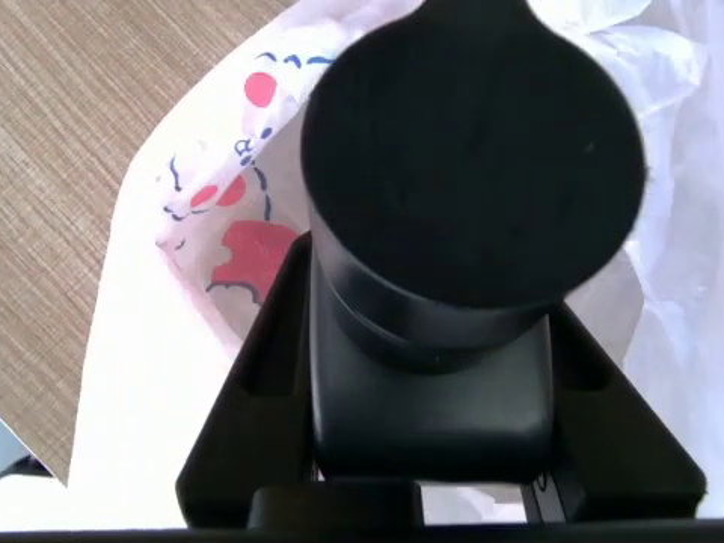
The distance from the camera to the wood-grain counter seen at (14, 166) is 23 centimetres.
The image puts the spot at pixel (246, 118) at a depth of 16 centimetres.
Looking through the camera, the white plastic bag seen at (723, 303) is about 18 centimetres away.
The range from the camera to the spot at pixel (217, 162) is 16 centimetres.
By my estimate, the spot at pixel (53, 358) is 22 centimetres from the camera.
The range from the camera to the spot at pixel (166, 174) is 17 centimetres.
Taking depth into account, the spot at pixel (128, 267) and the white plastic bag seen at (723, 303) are 21 centimetres apart.
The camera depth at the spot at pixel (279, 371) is 9 centimetres.
